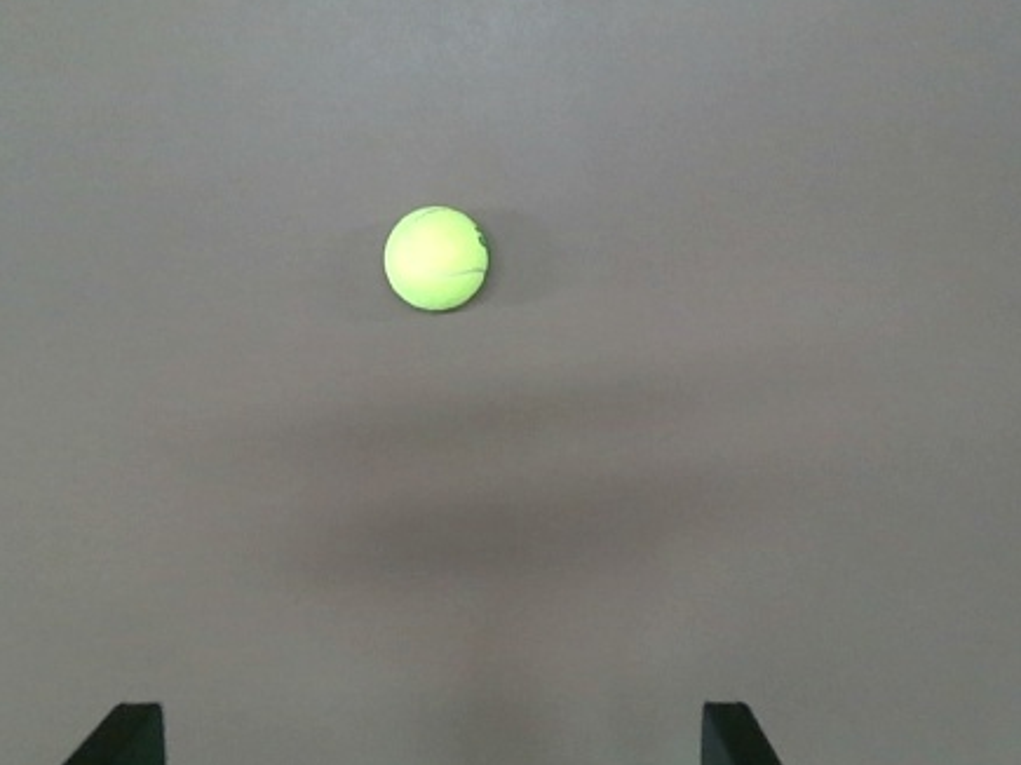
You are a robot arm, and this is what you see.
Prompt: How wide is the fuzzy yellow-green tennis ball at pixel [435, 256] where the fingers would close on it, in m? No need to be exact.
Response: 0.07 m

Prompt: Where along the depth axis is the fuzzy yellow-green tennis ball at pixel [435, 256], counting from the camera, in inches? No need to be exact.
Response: 23 in

